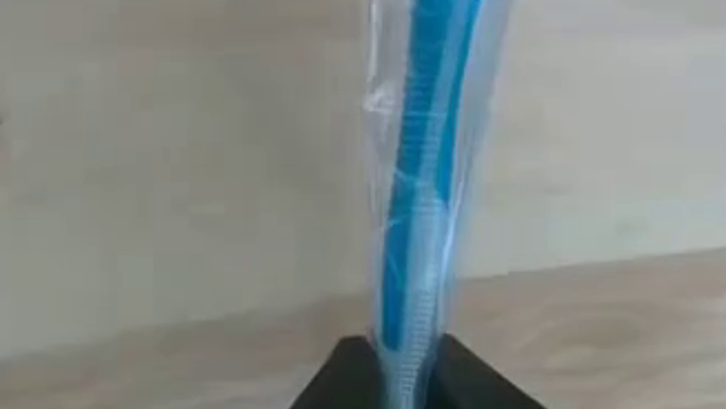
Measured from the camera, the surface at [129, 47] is 0.103 m away.
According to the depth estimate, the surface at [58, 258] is 0.111 m from the camera.
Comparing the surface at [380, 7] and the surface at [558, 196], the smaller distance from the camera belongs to the surface at [380, 7].
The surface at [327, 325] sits 0.129 m from the camera.
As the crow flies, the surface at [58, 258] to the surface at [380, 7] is 0.063 m.
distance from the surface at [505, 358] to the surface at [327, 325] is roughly 0.039 m
